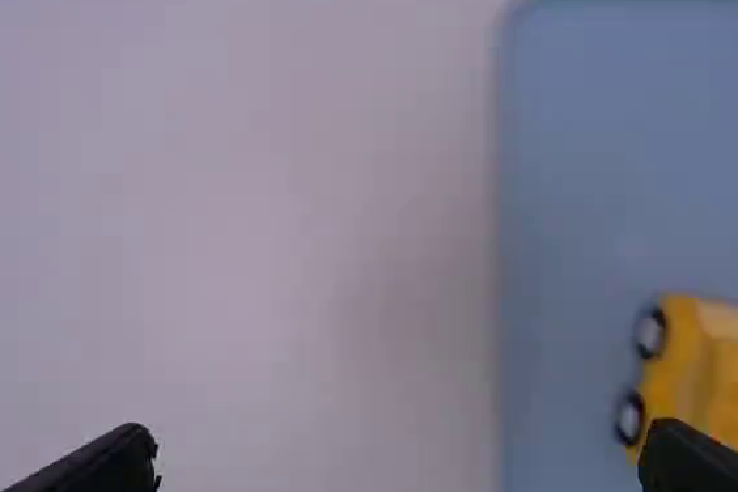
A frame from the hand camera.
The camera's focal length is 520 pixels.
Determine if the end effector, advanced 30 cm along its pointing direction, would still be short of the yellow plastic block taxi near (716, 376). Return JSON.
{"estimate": false}
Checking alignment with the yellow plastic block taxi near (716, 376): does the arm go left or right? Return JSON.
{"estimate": "right"}
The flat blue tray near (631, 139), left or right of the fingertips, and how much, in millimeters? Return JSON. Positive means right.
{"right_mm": 136}
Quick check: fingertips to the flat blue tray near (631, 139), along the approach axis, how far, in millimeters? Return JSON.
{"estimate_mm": 231}
